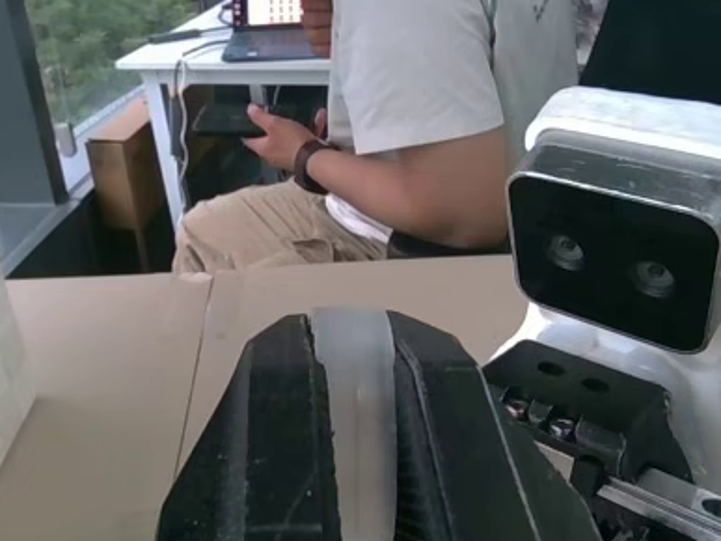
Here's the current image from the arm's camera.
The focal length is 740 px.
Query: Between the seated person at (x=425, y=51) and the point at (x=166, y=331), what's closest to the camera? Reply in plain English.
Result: The point at (x=166, y=331) is closest.
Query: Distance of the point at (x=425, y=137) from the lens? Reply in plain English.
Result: 74.2 cm from the camera.
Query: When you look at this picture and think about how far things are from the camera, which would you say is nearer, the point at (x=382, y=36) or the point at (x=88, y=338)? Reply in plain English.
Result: Should be the point at (x=88, y=338).
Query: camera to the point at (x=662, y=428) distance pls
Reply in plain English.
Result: Maybe 16.9 cm.
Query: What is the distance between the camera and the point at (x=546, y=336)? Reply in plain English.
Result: It's roughly 18.8 cm from the lens.
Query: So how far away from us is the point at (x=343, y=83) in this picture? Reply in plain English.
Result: The depth is 76.3 cm.
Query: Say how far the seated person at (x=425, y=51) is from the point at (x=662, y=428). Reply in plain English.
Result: Roughly 61.0 cm.
